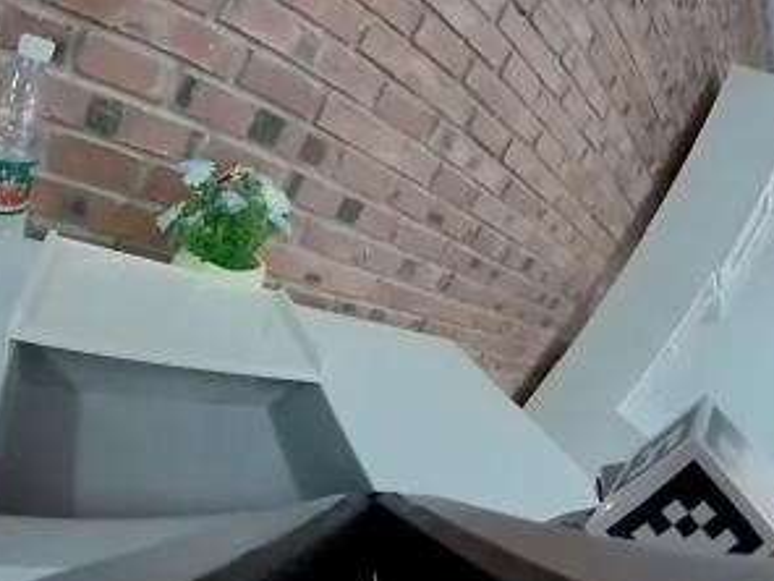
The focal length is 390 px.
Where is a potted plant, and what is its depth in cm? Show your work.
Pixel: (231, 213)
Endpoints: (174, 207), (281, 233)
Size in the image = sqrt((281 - 174)^2 + (233 - 207)^2) = 110 px
Physical size: about 11.9 cm
Distance from the camera = focal length * physical size / size in the image = 390 * 11.9 / 110 = 42.2 cm
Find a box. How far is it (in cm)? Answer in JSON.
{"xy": [160, 391], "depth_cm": 29.4}
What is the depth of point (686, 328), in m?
1.00
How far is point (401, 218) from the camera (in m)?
0.69
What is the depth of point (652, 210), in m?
1.17
